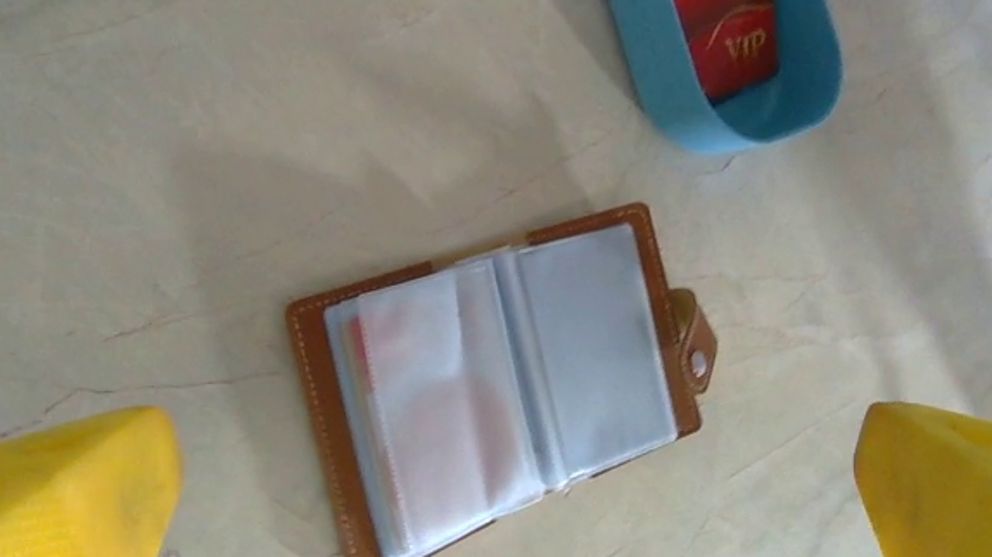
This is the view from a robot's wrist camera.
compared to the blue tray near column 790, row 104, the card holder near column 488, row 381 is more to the left in this shot.
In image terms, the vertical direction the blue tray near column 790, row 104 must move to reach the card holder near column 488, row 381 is down.
